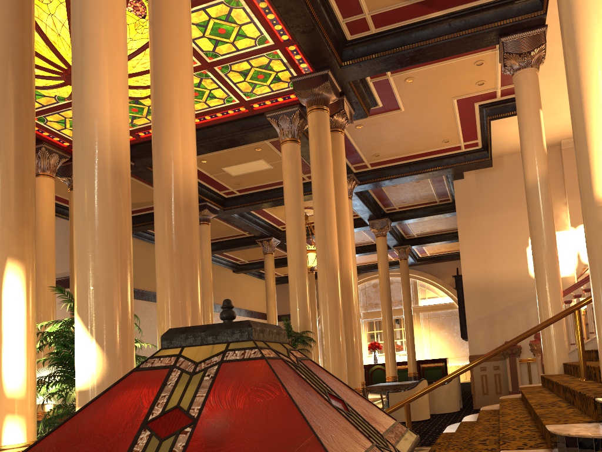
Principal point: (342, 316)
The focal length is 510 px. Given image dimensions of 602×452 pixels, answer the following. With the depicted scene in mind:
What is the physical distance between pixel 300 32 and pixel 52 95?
453 cm

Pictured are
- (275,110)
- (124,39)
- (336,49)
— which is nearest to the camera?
(124,39)

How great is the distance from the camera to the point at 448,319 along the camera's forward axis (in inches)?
946

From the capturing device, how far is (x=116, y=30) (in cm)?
343

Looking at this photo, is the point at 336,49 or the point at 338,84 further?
the point at 338,84

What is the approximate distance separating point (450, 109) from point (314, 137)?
3.59 meters

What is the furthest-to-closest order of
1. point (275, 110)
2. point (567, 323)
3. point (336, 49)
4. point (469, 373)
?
point (469, 373)
point (567, 323)
point (275, 110)
point (336, 49)

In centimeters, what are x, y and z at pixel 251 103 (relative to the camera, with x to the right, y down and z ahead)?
(-168, -385, 922)

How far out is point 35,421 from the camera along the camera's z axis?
353 centimetres

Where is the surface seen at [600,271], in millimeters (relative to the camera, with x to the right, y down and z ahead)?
(1583, -278, 3127)

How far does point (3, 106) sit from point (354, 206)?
38.4ft

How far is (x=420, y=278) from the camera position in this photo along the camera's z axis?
24.4 meters

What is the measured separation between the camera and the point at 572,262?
1233 centimetres

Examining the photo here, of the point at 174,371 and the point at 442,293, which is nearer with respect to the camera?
the point at 174,371

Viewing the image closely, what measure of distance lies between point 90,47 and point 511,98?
8547mm

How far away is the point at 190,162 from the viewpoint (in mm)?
4158

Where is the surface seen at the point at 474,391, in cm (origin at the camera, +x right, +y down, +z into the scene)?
(334, 186, 1276)

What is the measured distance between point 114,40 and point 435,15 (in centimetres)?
544

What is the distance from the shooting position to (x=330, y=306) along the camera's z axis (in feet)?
25.4

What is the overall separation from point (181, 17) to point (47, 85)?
14.5 feet

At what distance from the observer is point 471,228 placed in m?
13.1

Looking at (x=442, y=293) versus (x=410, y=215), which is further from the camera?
(x=442, y=293)

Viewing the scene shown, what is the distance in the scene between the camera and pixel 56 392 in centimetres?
373
